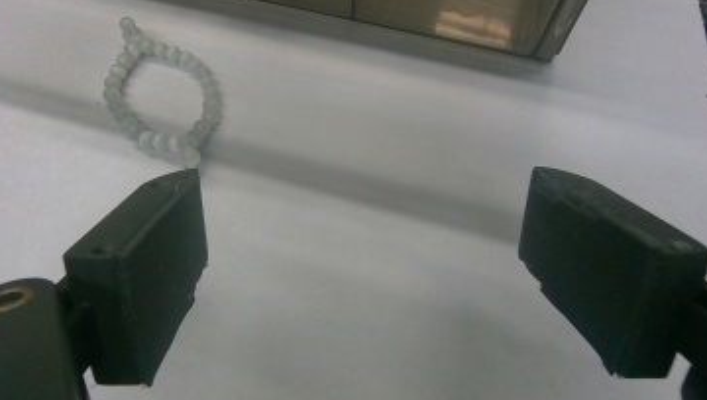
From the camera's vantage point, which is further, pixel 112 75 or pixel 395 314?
pixel 112 75

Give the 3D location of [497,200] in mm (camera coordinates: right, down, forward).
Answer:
(46, 0, 140)

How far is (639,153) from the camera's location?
0.152 meters

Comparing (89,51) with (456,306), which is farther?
(89,51)

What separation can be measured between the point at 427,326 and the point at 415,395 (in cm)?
1.8

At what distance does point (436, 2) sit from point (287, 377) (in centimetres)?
13.9

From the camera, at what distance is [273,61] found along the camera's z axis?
0.168m

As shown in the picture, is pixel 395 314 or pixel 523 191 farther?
pixel 523 191

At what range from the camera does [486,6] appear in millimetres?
156

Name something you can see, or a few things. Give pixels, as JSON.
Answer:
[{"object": "bracelet", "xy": [162, 95]}]

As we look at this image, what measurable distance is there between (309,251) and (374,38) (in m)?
0.097

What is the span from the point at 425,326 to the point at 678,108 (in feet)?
0.425

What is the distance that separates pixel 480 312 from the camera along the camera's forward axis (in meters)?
0.122

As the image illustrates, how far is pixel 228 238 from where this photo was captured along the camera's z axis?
0.130 metres

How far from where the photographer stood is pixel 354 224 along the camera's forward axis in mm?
134

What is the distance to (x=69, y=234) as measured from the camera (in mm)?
128

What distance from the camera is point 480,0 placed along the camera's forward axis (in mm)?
155

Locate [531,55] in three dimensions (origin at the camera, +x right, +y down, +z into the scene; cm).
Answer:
(6.8, -5.6, 16.6)
